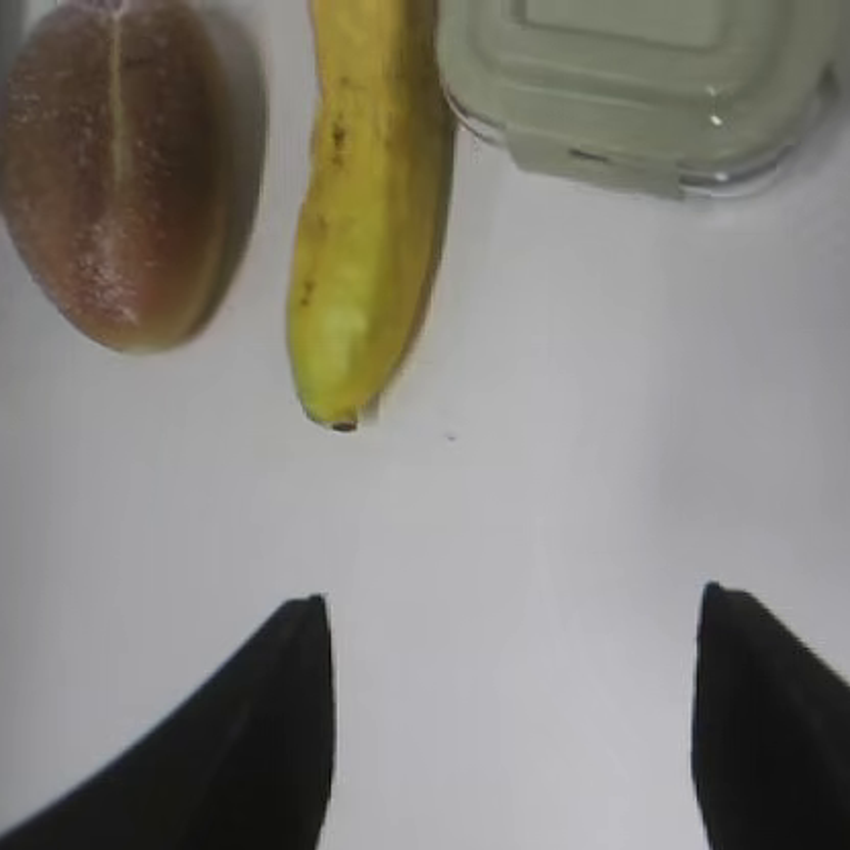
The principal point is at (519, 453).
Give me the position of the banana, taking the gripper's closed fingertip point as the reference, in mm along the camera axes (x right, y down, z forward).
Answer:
(-41, -91, 167)
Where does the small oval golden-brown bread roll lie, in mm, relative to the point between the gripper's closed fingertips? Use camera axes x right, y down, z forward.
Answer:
(-116, -121, 170)
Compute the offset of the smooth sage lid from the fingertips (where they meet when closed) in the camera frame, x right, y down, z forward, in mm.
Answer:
(35, -110, 119)
